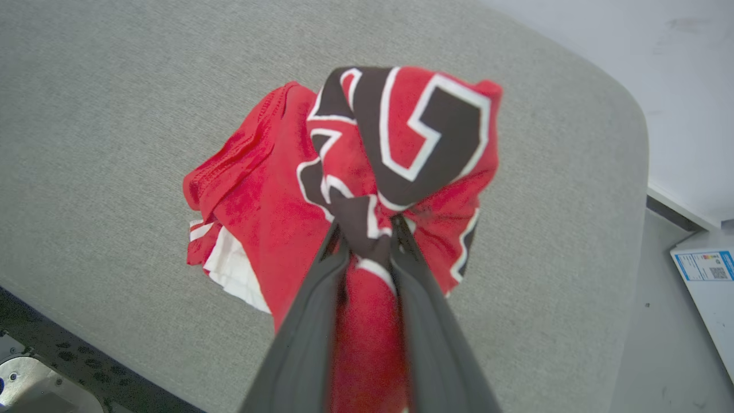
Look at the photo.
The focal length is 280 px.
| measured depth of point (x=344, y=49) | 10.8 in |
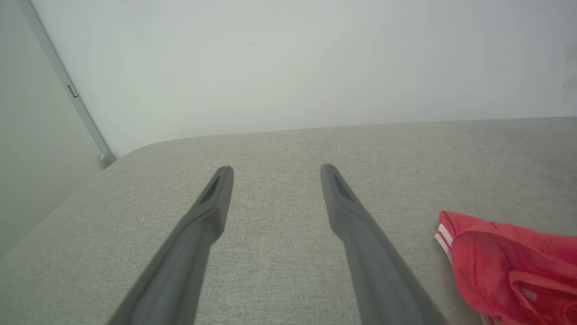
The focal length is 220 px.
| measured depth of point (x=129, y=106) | 26.3 in |
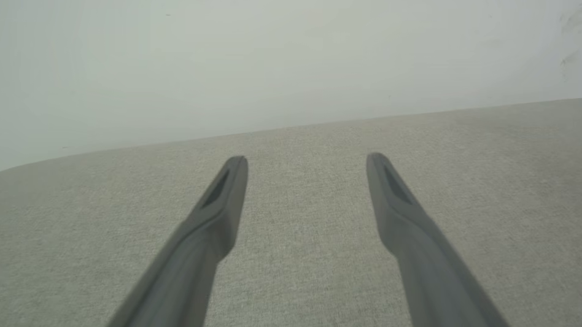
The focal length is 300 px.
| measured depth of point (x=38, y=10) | 20.4 in |
